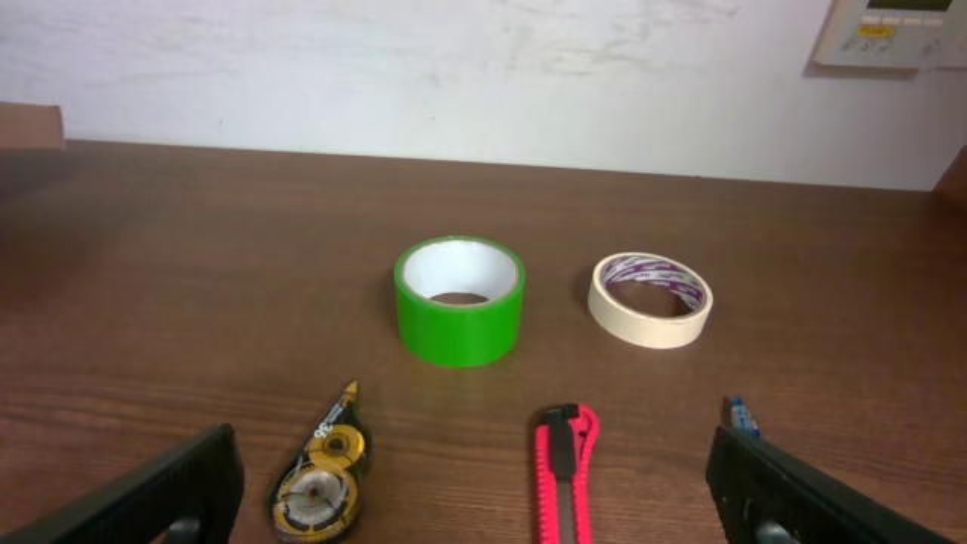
Q1. Seen from the camera, in which direction would pushing the green tape roll located at (458,334) sideways first bring it nearer to the cream tape roll located at (659,333): left or right?
A1. Right.

Q2. A vertical line sweeps across the photo from left to right. Which does it reach last, the cream tape roll located at (659,333) or the green tape roll located at (458,334)?
A2. The cream tape roll.

Q3. If the picture were mirrored top-to-bottom, would the cream tape roll located at (659,333) then sit nearer the bottom edge than the red box cutter?
A3. Yes.

